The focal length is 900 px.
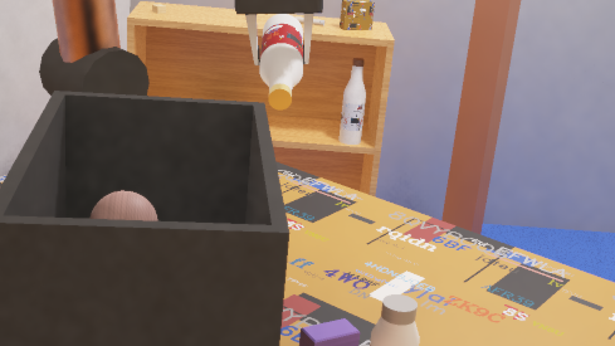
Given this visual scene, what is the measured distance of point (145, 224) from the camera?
23.79 inches

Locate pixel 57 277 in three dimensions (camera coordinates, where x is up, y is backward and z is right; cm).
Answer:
(-7.0, -60.6, -16.7)

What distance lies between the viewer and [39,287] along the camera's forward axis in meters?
0.61

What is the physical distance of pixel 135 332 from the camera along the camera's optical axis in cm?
62.8

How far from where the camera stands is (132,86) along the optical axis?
40.82 inches

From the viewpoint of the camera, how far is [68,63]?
1.02 metres

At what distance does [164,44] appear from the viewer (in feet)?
8.34

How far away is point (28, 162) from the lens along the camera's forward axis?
68.8cm

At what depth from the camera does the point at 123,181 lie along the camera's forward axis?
2.929ft

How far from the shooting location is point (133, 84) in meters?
1.04
